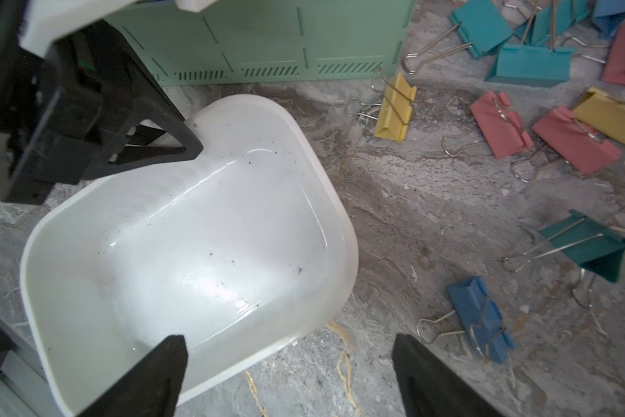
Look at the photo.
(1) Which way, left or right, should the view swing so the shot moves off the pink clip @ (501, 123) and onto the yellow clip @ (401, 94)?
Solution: left
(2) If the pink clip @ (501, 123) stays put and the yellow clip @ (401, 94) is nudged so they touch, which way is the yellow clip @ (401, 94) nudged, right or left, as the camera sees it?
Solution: right
